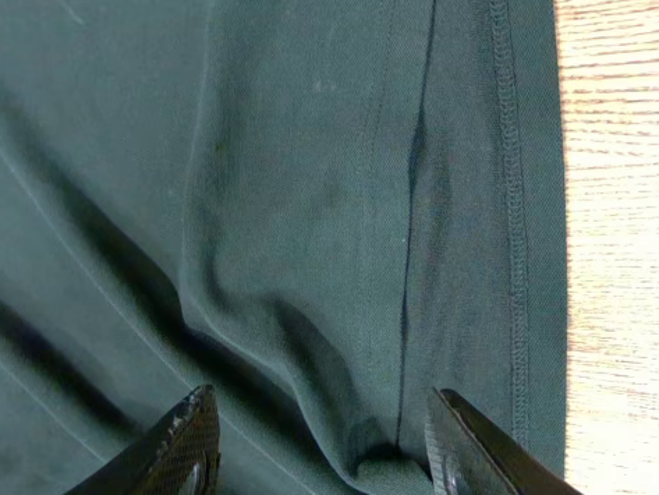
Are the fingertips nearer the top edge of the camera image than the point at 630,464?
Yes.
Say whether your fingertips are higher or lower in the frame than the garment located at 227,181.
Lower.
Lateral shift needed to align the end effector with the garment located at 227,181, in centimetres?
Left by 4.9 cm.
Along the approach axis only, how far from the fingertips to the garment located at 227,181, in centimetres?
About 12.8 cm.
